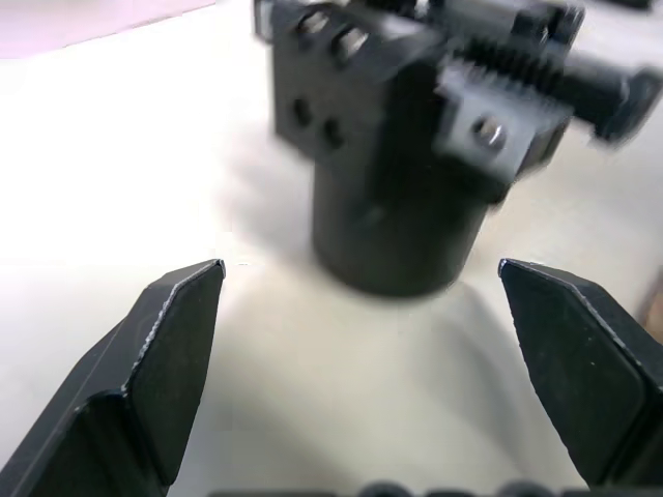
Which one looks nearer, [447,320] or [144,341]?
[144,341]

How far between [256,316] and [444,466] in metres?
0.06

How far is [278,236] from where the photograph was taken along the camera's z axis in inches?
4.99

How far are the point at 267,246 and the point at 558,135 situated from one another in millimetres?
82

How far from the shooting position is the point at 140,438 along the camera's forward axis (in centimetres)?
6.1

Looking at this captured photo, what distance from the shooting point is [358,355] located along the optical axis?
101mm

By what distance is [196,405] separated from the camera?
8.1 centimetres

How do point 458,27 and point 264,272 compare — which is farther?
point 264,272

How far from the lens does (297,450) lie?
3.33 inches

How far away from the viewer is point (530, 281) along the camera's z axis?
87mm

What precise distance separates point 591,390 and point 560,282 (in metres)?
0.02

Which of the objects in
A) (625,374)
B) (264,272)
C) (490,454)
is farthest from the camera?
(264,272)

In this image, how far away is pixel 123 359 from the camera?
6.1 centimetres

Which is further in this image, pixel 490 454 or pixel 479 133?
pixel 490 454

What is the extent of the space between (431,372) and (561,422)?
0.099ft

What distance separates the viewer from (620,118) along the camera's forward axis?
2.80 inches

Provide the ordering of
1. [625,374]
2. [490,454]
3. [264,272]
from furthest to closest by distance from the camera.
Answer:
[264,272] → [490,454] → [625,374]

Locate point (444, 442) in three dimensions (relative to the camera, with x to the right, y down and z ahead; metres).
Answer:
(0.024, 0.042, 0.087)

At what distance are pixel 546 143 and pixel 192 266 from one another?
7.2cm

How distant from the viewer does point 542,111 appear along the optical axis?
2.50 inches

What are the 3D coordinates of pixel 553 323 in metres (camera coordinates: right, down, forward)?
(0.043, 0.015, 0.079)

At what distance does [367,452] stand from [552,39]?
8.8cm

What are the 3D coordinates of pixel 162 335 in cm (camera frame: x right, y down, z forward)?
(-2.7, 1.5, 6.6)
